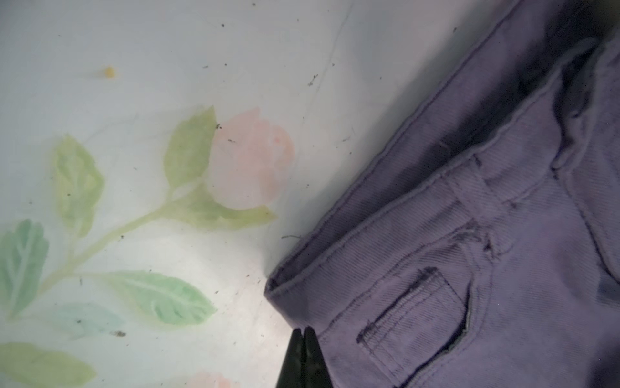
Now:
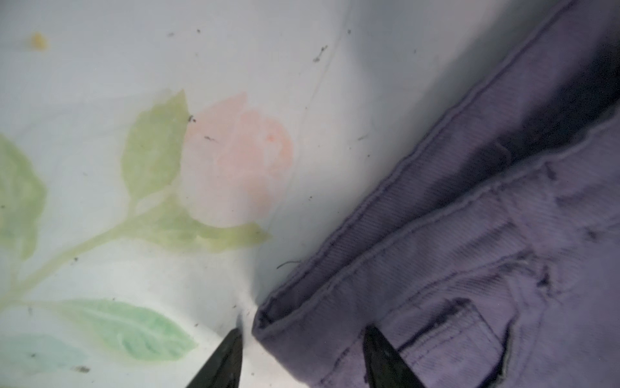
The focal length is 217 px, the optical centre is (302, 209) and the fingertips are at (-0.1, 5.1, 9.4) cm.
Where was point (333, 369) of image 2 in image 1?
[328, 328]
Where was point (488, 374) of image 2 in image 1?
[454, 330]
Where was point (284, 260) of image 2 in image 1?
[287, 234]
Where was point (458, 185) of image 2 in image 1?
[418, 174]
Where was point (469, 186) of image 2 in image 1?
[426, 174]
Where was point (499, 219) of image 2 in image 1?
[449, 199]
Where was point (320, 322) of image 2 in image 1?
[318, 282]
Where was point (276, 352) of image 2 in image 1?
[282, 309]
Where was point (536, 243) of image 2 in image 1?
[477, 215]
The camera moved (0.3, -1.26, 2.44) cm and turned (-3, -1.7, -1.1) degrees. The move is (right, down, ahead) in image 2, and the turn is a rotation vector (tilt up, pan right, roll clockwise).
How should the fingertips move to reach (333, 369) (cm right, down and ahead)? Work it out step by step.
Match in image 1: (328, 328)
Lens distortion: small
Without the rotation = (328, 328) rotated by (3, 1.7, 1.1) degrees = (332, 315)
Disparity in y = 315 − 369 = -54 px
Pixels from centre = 315 − 209 = 106 px
Depth = (focal length × move down − pixels from centre × move ahead) ÷ disparity = (217 × (-1.26) − 106 × 2.44) ÷ (-54) = (-273.42 − 258.64) ÷ (-54) = -532.06 ÷ (-54) = 9.9 cm
Right of the camera ≈ 1.4 cm
Down from the camera ≈ 6.7 cm
From the fingertips = (right, down, depth) − fingertips = (1.4, 6.7, 9.9) − (-0.1, 5.1, 9.4) = (1.5, 1.6, 0.5) cm
Between the fingers? maybe
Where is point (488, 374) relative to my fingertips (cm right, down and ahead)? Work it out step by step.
Match in image 1: (454, 330)
Lens distortion: small
Without the rotation = (454, 330) rotated by (3, 1.7, 1.1) degrees = (457, 321)
Disparity in y = 321 − 374 = -53 px
Pixels from centre = 321 − 209 = 112 px
Depth = (focal length × move down − pixels from centre × move ahead) ÷ disparity = (217 × (-1.26) − 112 × 2.44) ÷ (-53) = (-273.42 − 273.28) ÷ (-53) = -546.7 ÷ (-53) = 10.3 cm
Right of the camera ≈ 8.9 cm
Down from the camera ≈ 7.3 cm
From the fingertips = (right, down, depth) − fingertips = (8.9, 7.3, 10.3) − (-0.1, 5.1, 9.4) = (9.0, 2.2, 0.9) cm
Between the fingers? no
